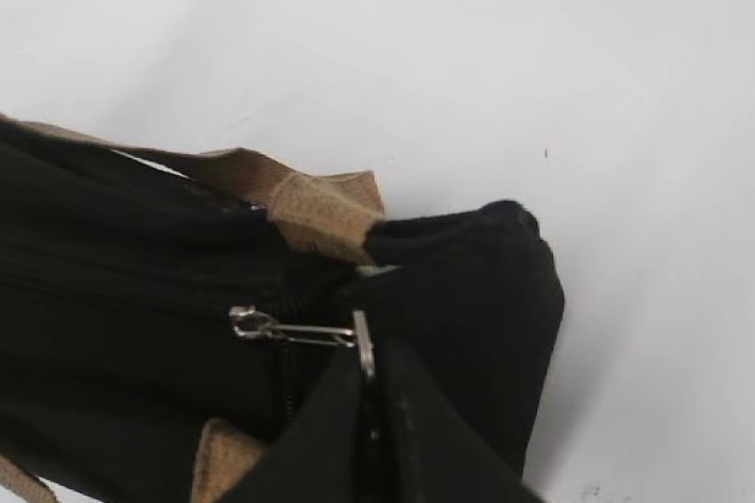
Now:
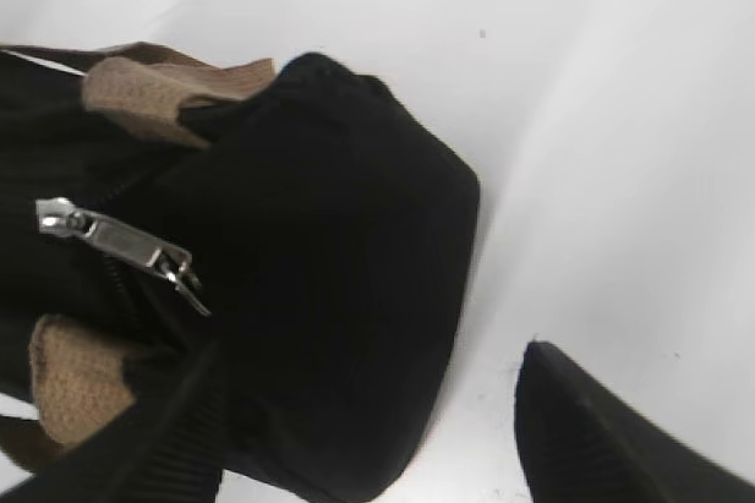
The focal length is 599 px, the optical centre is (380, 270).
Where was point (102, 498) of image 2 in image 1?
on the gripper
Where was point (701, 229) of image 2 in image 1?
out of view
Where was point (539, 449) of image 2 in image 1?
on the gripper
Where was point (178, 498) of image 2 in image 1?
on the gripper
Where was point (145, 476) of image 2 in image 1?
on the gripper
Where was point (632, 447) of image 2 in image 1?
on the gripper
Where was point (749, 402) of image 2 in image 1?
out of view
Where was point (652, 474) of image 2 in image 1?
on the gripper
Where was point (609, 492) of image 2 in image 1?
on the gripper
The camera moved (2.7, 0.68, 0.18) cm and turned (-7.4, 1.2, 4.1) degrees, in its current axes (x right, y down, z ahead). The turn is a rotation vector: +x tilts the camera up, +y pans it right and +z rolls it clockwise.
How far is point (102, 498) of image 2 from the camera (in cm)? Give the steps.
Match in image 1: it moves with the camera, so can't triangulate
Depth ~ 7.0 cm
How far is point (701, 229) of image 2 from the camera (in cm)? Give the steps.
Match in image 1: out of view, so can't triangulate
Depth ~ 28.3 cm
